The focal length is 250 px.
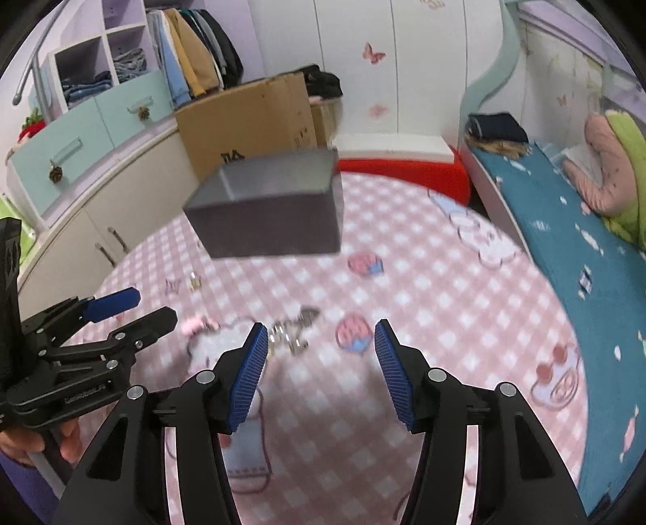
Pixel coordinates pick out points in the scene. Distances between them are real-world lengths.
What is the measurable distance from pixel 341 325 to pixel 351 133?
145.2 centimetres

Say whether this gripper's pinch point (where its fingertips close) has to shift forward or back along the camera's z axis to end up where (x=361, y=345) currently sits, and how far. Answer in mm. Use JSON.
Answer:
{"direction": "forward", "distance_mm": 38}

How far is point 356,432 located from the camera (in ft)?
0.419

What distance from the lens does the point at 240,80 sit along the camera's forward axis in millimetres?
1058

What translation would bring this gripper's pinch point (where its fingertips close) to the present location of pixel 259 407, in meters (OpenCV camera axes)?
(-0.041, 0.057, 0.017)

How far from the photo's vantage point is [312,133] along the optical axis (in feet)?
3.194

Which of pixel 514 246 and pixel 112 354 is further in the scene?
pixel 514 246

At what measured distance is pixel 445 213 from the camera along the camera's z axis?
24.7 centimetres

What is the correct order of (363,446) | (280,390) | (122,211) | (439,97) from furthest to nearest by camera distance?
(439,97) → (122,211) → (280,390) → (363,446)

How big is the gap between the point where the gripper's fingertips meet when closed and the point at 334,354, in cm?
4.5

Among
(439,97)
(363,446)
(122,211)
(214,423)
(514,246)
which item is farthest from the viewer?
(439,97)

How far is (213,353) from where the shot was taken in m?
0.179

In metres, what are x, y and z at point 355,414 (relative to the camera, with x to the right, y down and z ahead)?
(0.023, 0.090, 0.136)

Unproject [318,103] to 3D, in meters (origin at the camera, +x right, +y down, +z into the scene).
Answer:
(-0.002, -0.769, 0.983)

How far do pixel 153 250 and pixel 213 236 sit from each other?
144 millimetres

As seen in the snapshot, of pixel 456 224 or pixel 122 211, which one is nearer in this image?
pixel 456 224

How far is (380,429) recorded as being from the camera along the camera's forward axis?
0.126 m

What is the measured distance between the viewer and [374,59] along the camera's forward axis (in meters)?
0.963

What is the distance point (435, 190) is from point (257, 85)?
95.7 cm

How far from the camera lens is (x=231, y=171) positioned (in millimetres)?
248

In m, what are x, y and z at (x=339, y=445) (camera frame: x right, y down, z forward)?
(0.013, 0.107, 0.123)

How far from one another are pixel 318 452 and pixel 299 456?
0.039 ft

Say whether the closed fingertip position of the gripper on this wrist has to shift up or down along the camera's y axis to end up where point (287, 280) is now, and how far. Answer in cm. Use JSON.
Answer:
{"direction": "up", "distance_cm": 2.7}

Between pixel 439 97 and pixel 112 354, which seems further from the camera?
pixel 439 97

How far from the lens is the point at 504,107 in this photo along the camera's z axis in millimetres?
902

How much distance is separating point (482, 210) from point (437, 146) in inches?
19.54

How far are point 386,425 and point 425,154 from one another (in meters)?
1.231
